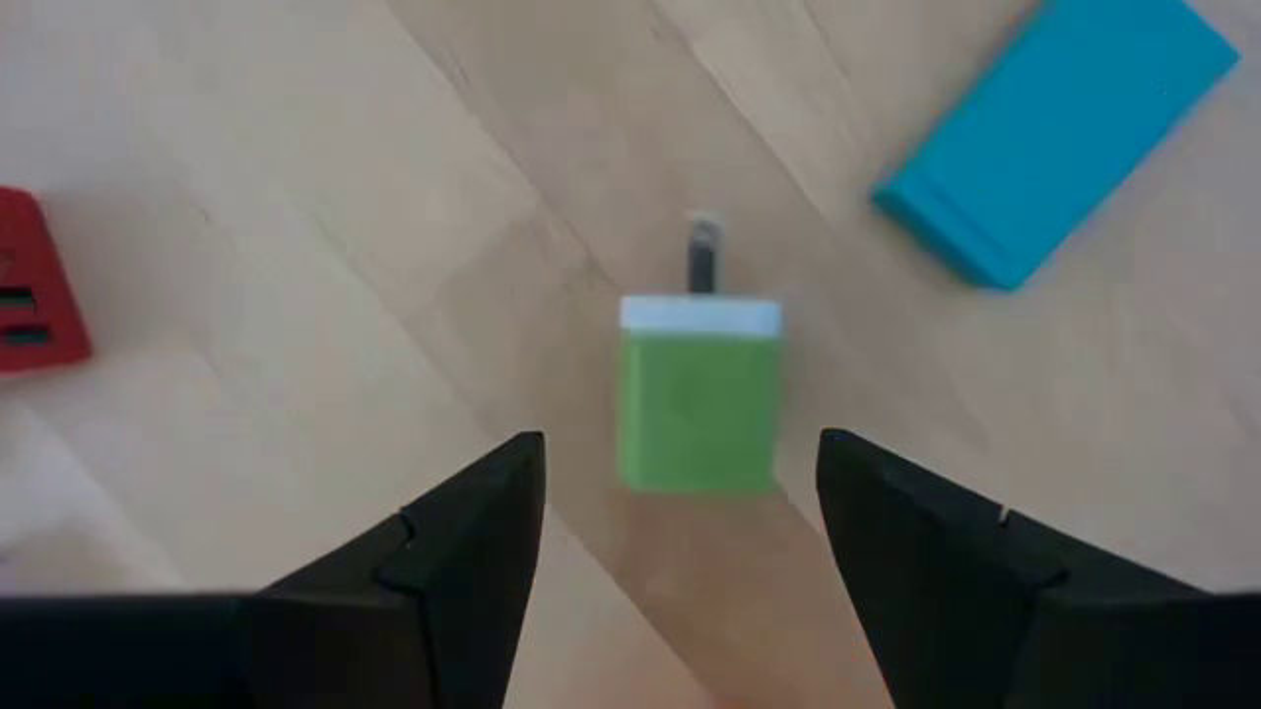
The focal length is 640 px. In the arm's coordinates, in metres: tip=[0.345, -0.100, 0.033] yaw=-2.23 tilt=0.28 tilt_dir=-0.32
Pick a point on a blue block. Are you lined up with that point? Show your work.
Blue block: at (1114, 62)
Spot straight below the gripper: (690, 442)
Error right in the image ≈ 0.082 m
Error up in the image ≈ 0.074 m
Image right, in the arm's axes = (cos(yaw), sin(yaw)) = (cos(-2.23), sin(-2.23)) = (-0.612, -0.790)
Image up, in the arm's axes = (-sin(yaw), cos(yaw)) = (0.790, -0.612)
Move = error right × image right + error up × image up = 0.082 × (-0.612, -0.790) + 0.074 × (0.790, -0.612) = (0.008, -0.110) m
Goal = tip + move = (0.345, -0.100) + (0.008, -0.110) = (0.353, -0.210) m
Length of the move = √(0.008² + (-0.110)²) = 0.110 m
Lined up (within 0.02 m)? 0.110 ≥ 0.02, so no
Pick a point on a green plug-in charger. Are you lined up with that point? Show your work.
Green plug-in charger: at (702, 337)
Spot straight below the gripper: (690, 442)
Error right in the image ≈ 0.002 m
Error up in the image ≈ 0.020 m
Image right, in the arm's axes = (cos(yaw), sin(yaw)) = (cos(-2.23), sin(-2.23)) = (-0.612, -0.790)
Image up, in the arm's axes = (-sin(yaw), cos(yaw)) = (0.790, -0.612)
Move = error right × image right + error up × image up = 0.002 × (-0.612, -0.790) + 0.020 × (0.790, -0.612) = (0.015, -0.014) m
Goal = tip + move = (0.345, -0.100) + (0.015, -0.014) = (0.360, -0.114) m
Length of the move = √(0.015² + (-0.014)²) = 0.021 m
Lined up (within 0.02 m)? 0.021 ≥ 0.02, so no
